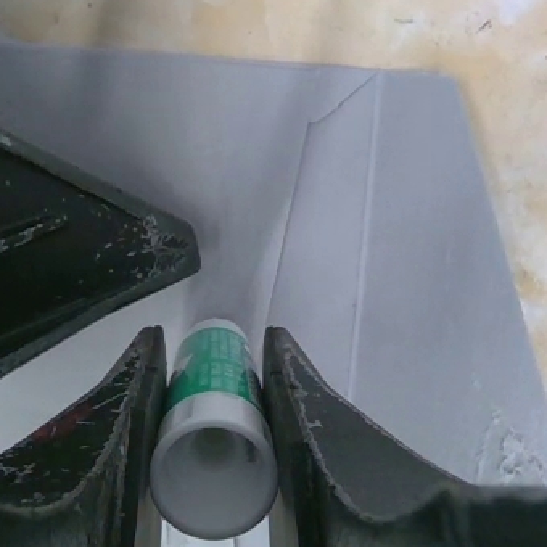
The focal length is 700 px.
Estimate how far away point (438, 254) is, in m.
0.175
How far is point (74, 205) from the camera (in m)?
0.149
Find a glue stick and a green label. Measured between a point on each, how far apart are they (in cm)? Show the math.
Glue stick: pixel (211, 475), depth ~ 11.0 cm
Green label: pixel (211, 357), depth ~ 13.2 cm
Gap across the image ~ 1.5 cm
Depth gap = 13.2 - 11.0 = 2.2 cm
Total distance = sqrt(gap across the image**2 + depth gap**2) = sqrt(1.5**2 + 2.2**2) = 2.7 cm
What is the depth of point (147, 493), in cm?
10.0
